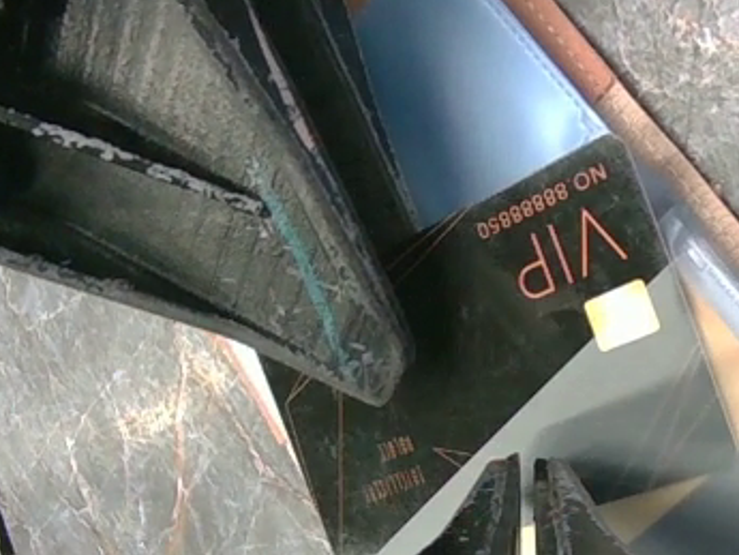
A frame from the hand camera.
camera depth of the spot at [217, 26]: 14.0 cm
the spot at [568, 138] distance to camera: 15.9 cm
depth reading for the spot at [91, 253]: 16.3 cm
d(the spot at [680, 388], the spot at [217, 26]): 8.6 cm
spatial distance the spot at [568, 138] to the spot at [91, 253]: 8.2 cm
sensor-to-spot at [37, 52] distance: 15.8 cm
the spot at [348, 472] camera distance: 17.6 cm
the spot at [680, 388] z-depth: 13.7 cm
